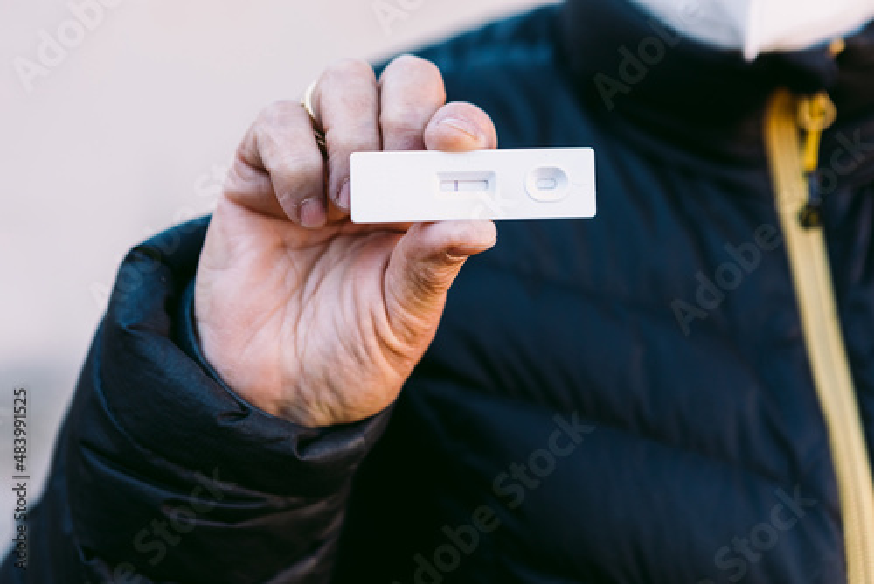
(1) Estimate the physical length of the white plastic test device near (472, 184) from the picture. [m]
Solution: Roughly 0.069 meters.
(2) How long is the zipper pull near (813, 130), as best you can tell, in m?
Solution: That's around 0.049 meters.
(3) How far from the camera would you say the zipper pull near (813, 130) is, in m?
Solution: 0.461 meters or so.
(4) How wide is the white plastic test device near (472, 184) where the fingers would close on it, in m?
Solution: About 0.018 meters, judging by the image.
